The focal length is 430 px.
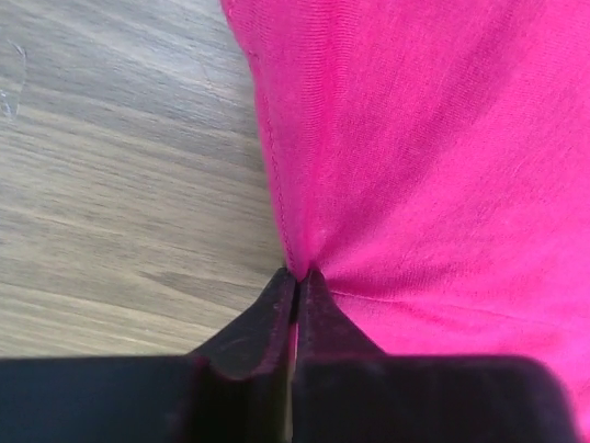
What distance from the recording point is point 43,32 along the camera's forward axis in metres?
0.105

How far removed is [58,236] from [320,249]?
8.9 centimetres

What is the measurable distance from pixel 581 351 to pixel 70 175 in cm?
19.4

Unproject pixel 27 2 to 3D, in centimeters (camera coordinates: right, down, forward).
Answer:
(-6.0, -5.0, 10.1)

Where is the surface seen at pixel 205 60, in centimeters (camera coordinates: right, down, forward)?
(-2.1, -3.9, 10.6)

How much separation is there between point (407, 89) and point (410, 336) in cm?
9.7

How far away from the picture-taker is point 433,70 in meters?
0.100

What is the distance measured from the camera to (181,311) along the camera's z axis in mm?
170

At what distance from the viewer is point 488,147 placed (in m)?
0.112

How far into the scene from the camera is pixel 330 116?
0.109m

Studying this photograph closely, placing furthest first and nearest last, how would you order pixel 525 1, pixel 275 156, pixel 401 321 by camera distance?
pixel 401 321 → pixel 275 156 → pixel 525 1

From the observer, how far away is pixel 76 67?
0.110 meters

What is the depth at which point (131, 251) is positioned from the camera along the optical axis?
151 mm

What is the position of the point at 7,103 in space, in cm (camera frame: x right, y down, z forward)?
(-7.7, -3.1, 11.8)

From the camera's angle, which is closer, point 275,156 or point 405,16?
point 405,16

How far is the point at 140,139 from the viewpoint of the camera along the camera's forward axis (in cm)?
12.2

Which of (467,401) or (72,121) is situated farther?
(72,121)

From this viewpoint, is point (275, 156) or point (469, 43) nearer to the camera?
point (469, 43)

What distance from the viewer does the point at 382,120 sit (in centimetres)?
11.0

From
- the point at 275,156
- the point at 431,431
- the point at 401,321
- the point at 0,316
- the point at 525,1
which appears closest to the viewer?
the point at 431,431

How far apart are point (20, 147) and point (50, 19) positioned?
0.041m

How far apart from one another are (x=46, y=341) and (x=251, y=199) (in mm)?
128
